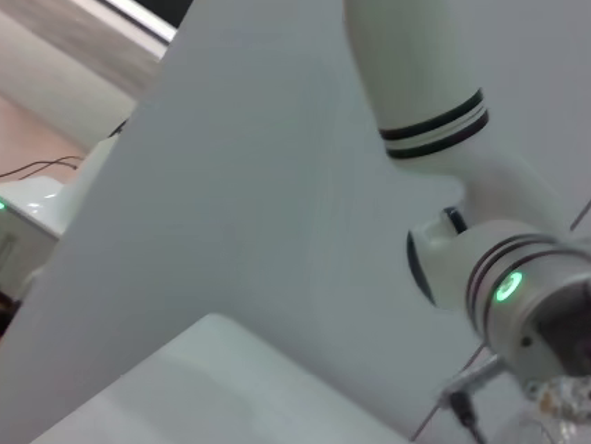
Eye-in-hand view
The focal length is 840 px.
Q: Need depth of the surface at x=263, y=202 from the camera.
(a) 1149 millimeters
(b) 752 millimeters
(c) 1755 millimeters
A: b
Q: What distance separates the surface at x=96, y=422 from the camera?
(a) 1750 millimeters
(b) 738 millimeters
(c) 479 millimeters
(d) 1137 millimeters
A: c
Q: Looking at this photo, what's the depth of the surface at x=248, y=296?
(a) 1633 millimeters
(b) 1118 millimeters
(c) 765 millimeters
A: c
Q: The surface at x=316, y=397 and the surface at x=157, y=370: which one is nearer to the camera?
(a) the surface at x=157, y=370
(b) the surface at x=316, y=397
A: a
